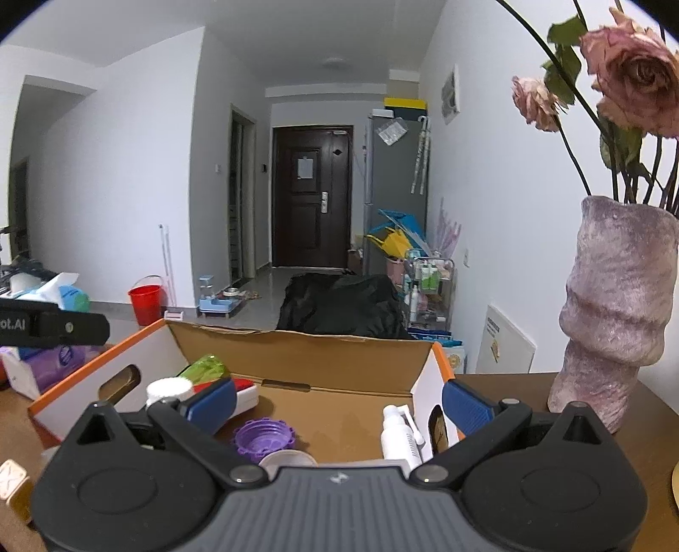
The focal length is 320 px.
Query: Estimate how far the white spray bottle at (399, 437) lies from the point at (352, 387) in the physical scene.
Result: 0.4 feet
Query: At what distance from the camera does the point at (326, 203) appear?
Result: 14.1 feet
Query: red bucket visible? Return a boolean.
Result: true
